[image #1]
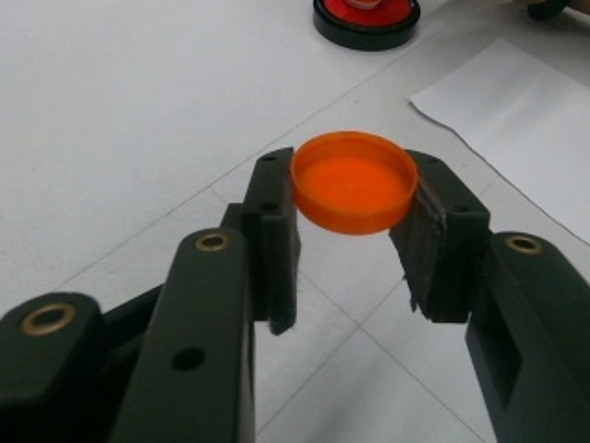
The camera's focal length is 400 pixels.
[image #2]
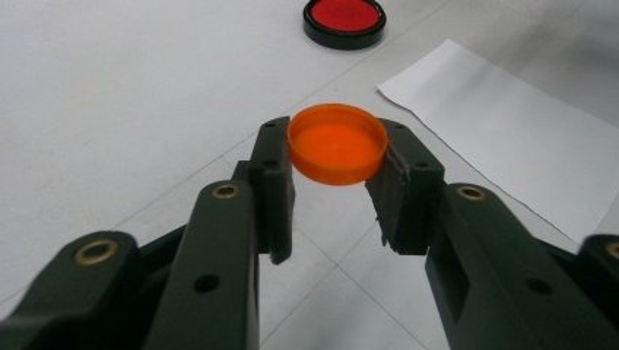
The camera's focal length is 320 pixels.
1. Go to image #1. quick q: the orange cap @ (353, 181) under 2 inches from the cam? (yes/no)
No
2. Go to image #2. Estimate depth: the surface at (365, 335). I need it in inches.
About 5.4 inches
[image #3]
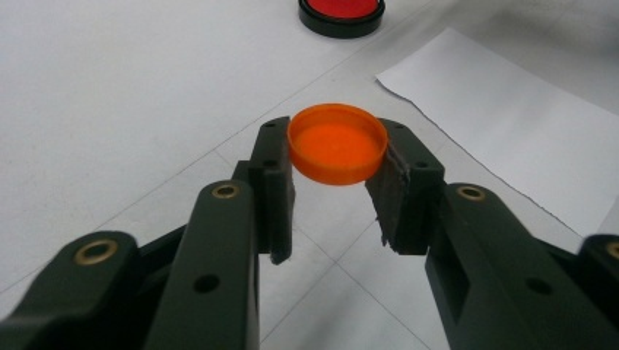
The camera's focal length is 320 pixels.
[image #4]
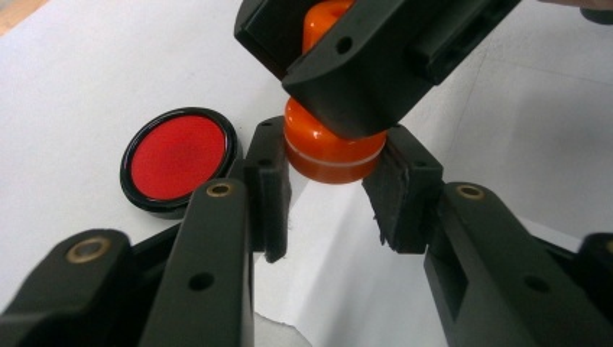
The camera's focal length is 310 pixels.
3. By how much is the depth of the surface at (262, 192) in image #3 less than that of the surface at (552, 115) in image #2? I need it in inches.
5.4 inches
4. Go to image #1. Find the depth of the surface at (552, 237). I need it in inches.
About 6.8 inches
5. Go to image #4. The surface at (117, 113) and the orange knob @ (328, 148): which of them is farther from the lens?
The surface at (117, 113)
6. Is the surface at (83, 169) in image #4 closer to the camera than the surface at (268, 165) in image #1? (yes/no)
No
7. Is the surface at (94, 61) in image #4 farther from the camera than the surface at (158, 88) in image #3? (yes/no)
Yes
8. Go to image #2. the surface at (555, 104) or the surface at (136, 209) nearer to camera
The surface at (136, 209)
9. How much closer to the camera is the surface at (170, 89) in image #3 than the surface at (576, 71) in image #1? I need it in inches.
1.3 inches
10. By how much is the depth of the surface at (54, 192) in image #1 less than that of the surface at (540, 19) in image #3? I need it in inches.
3.4 inches
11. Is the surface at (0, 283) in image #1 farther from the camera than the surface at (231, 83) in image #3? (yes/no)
No
